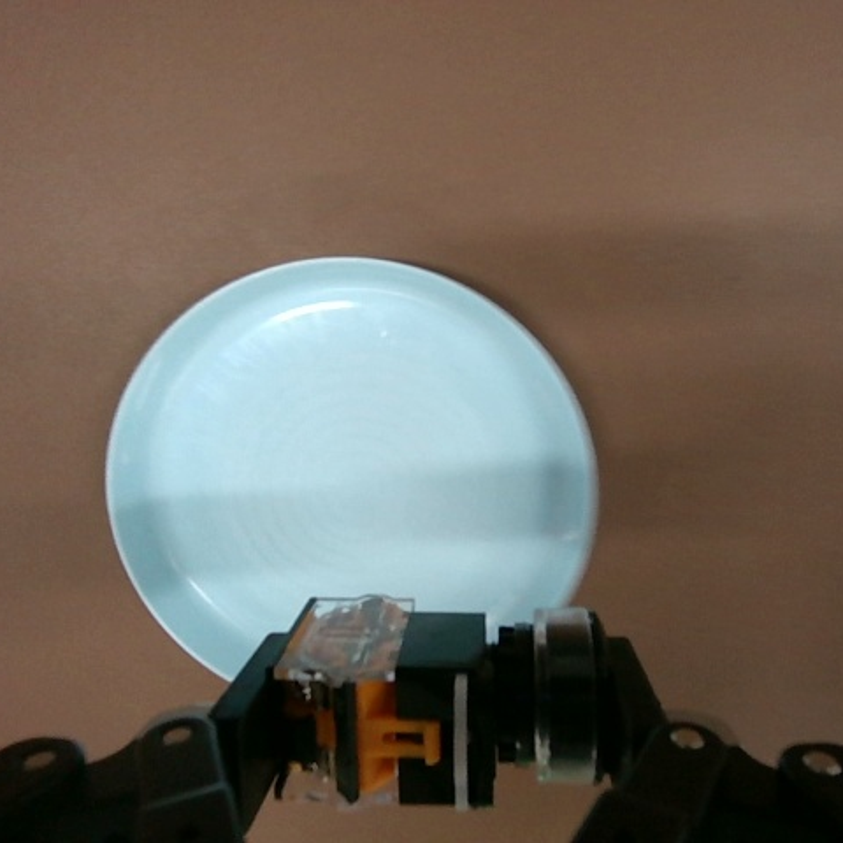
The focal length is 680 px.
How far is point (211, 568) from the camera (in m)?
0.275
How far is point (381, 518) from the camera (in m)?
0.275
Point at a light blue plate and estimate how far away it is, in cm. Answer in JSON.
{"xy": [346, 429], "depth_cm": 26.6}
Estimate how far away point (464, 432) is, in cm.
26.8
